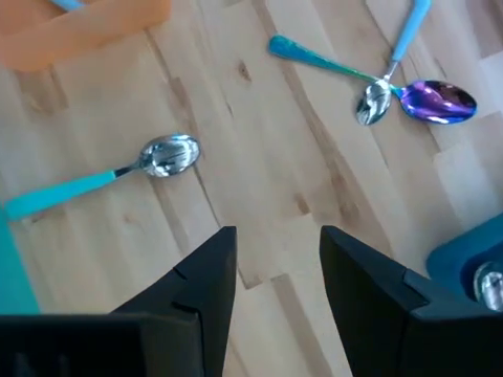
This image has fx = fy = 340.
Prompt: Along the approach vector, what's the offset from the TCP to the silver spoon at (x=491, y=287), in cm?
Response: 16.4 cm ahead.

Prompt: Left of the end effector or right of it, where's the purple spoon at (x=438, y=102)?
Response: Right.

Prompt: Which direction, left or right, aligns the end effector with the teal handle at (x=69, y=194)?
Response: Easy: left.

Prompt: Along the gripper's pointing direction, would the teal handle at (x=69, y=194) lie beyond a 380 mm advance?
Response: no

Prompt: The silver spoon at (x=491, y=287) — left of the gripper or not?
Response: no

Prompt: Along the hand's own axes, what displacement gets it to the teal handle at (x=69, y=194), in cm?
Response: Measured from the fingertips in gripper coordinates, the teal handle at (x=69, y=194) lies 18.6 cm left, 6.4 cm down and 20.4 cm forward.

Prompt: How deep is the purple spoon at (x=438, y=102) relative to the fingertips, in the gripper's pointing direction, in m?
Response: That'd be 0.233 m.

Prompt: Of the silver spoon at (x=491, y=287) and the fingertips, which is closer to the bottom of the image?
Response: The silver spoon at (x=491, y=287) is closer to the bottom edge than the fingertips.

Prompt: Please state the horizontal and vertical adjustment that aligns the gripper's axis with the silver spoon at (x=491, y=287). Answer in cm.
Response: The gripper should go 20.7 cm right and 14.0 cm down.

